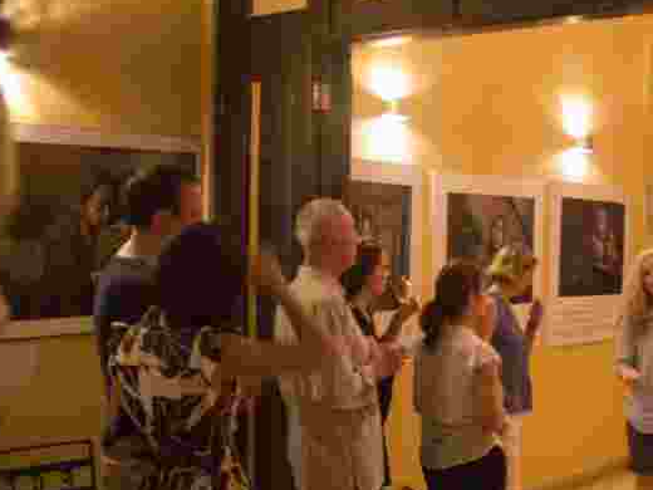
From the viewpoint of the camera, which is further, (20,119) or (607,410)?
(607,410)

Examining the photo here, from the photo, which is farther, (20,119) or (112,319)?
(20,119)

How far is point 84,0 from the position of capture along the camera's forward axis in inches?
183

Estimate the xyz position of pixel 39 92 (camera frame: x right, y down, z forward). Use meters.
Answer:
(-1.32, -0.70, 4.47)

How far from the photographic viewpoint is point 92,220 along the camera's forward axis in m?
4.66

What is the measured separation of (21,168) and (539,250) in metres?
4.51

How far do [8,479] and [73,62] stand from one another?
196 cm

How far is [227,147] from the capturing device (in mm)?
5087

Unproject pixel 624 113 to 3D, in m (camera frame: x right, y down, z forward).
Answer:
(2.75, -1.21, 8.73)

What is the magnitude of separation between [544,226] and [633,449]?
2365mm

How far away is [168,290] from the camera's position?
2892 mm

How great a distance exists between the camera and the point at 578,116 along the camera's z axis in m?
8.03

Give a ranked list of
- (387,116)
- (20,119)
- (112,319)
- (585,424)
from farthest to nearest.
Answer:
(585,424) → (387,116) → (20,119) → (112,319)

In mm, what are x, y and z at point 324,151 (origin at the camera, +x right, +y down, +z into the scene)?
(-7, -451, 4637)

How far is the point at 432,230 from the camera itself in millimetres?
6663

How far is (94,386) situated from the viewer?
4.72 m

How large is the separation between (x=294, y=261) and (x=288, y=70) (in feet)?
3.11

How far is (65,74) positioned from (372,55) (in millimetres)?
2169

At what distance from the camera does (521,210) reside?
742 centimetres

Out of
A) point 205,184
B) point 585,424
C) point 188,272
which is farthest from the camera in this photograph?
point 585,424

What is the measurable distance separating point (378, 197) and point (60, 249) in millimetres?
2255

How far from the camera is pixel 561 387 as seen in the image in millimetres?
7842

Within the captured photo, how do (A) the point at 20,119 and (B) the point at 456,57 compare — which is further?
(B) the point at 456,57
